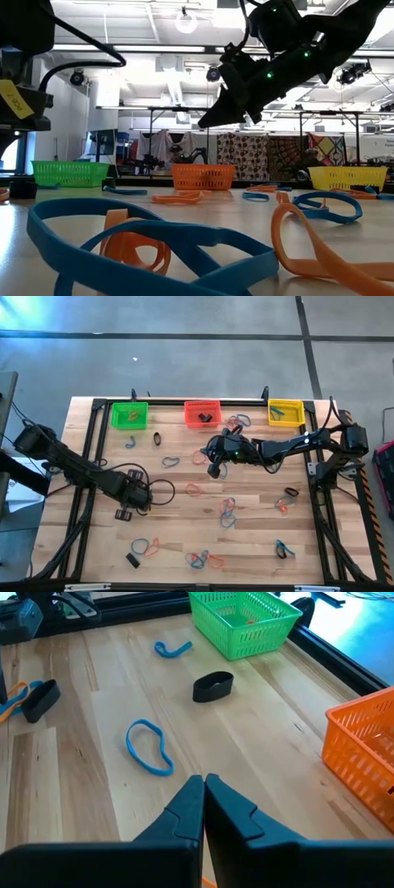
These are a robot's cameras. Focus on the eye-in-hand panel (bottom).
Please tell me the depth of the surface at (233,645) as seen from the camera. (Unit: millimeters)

It's 360 millimeters away.

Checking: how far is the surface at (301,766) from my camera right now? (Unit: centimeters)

26.7 centimeters.

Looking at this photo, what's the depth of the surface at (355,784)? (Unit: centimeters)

It's 24.2 centimeters away.

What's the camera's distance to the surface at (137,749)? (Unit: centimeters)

It's roughly 27.2 centimeters from the lens.

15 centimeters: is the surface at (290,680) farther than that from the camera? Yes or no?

yes

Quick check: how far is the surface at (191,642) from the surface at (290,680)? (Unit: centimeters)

Roughly 16.2 centimeters.

